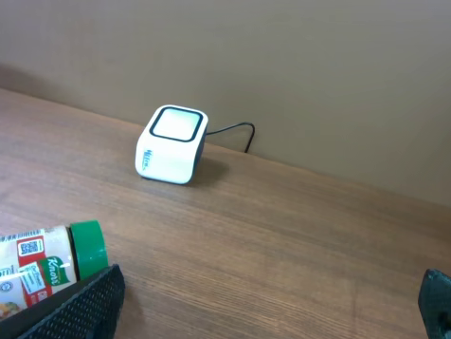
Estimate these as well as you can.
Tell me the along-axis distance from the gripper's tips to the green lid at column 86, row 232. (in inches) Approximately 5.5 inches.
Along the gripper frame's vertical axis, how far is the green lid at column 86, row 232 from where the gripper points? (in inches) 3.3 inches down.
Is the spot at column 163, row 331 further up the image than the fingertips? No.
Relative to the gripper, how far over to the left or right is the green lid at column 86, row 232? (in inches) 6.2 inches left.
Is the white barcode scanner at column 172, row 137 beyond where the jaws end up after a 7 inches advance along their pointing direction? Yes.
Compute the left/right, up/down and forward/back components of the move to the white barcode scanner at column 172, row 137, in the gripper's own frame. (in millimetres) 155 millimetres left, 79 millimetres down, 377 millimetres forward.
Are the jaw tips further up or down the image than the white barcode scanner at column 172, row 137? Down.
